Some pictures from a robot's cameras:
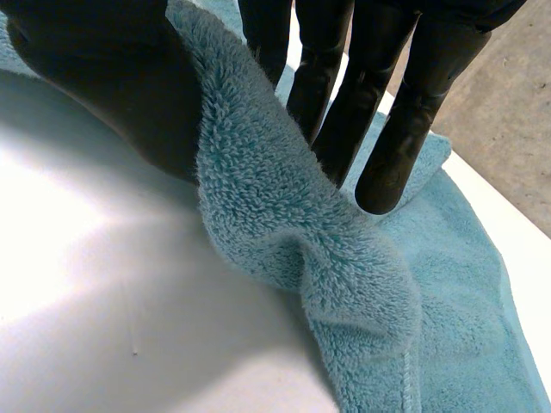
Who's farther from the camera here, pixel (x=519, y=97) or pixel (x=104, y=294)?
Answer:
pixel (x=519, y=97)
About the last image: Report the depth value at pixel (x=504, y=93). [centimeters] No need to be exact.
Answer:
54cm
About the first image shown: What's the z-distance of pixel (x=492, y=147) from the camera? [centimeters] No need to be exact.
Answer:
56cm
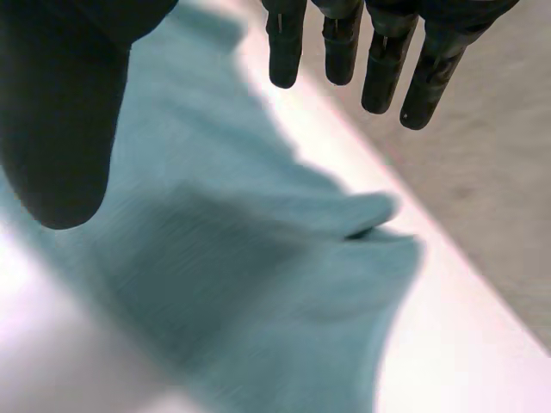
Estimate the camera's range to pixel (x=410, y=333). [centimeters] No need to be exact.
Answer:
41cm
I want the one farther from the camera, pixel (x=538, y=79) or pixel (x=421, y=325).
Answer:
pixel (x=538, y=79)
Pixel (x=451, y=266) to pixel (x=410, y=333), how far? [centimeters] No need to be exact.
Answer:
21cm
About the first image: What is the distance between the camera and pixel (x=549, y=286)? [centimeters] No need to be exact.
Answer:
42cm
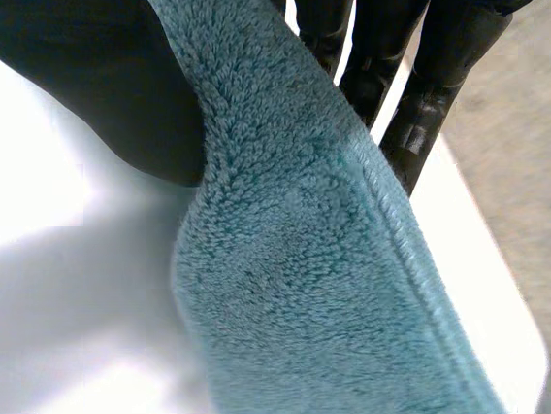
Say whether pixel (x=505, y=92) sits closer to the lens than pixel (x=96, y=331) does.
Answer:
no
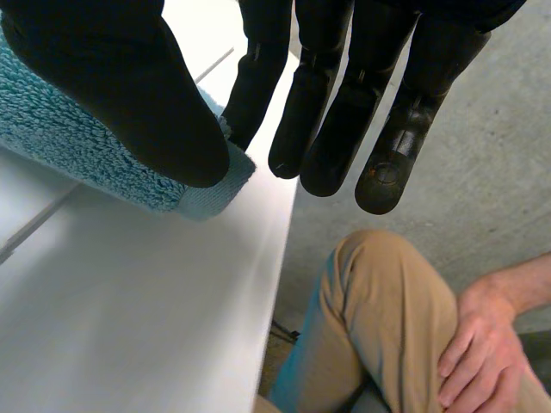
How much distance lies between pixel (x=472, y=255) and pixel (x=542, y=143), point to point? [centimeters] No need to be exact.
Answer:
29cm
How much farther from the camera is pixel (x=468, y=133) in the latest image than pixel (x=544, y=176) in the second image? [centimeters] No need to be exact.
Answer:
8cm
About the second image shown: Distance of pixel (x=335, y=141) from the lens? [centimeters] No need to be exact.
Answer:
63cm
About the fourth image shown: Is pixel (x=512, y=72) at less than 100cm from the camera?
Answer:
yes
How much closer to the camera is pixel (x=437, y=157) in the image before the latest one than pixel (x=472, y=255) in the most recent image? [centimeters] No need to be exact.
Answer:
13cm
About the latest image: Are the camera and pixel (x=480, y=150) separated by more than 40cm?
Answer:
yes
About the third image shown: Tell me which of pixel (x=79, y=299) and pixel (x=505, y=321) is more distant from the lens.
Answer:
pixel (x=505, y=321)
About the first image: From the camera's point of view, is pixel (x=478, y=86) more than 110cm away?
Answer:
no
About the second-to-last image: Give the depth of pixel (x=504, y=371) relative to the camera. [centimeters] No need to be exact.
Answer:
53cm
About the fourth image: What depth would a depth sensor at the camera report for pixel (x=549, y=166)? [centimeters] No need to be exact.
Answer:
61cm
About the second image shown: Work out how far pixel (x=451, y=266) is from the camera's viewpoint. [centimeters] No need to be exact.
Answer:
57cm
